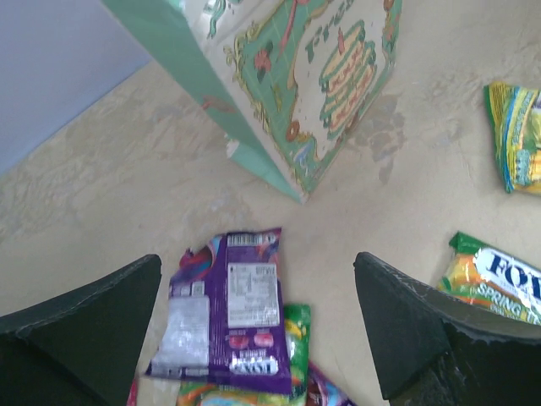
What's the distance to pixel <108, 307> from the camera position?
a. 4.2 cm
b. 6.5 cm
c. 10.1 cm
c

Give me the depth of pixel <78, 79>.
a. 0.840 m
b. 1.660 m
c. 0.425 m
c

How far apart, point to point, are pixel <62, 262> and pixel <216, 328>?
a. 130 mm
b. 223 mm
b

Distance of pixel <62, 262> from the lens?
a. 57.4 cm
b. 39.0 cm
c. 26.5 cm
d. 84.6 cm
b

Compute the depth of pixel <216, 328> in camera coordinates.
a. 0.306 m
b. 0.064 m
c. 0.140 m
a

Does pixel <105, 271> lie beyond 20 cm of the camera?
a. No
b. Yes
b

